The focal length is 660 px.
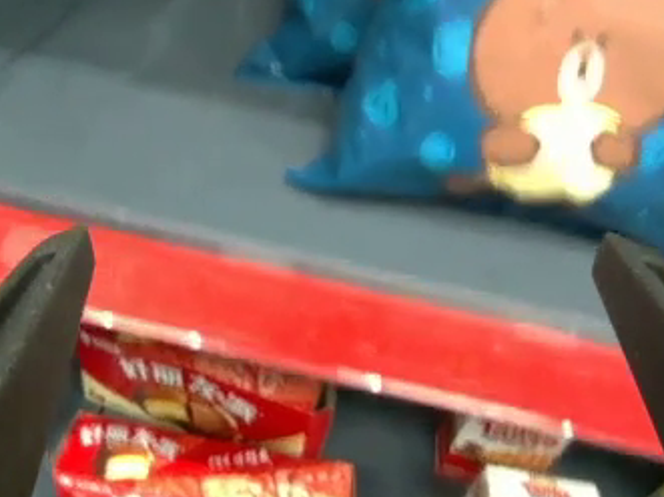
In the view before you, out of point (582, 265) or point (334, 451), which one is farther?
point (334, 451)

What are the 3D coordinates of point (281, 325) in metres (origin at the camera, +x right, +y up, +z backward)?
(-0.021, -0.032, -0.267)

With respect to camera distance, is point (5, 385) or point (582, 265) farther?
point (582, 265)

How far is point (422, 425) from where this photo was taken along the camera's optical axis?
2.124 ft

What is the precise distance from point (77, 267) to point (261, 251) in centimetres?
15.4

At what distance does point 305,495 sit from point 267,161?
0.966 ft

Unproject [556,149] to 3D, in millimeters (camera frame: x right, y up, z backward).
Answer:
(86, 38, -257)

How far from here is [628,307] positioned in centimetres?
11.1

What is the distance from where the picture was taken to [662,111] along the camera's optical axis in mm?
255

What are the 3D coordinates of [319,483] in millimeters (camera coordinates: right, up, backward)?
(-10, -182, -497)

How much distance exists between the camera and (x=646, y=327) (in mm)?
105

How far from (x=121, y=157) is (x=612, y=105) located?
0.667 ft

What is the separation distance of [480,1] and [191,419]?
0.431 m

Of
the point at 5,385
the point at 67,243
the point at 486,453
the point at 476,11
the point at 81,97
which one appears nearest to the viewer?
the point at 5,385

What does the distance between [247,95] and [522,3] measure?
152 millimetres

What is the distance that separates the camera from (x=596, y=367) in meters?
0.268

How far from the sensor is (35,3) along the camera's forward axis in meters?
0.384

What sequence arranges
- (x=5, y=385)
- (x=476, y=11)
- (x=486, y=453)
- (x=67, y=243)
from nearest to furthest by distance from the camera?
(x=5, y=385), (x=67, y=243), (x=476, y=11), (x=486, y=453)

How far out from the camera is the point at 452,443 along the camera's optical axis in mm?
587

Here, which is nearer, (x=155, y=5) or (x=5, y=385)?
(x=5, y=385)

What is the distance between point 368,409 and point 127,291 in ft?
1.393

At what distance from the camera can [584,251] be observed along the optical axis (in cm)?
29.7

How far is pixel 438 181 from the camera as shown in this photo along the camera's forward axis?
0.270 meters
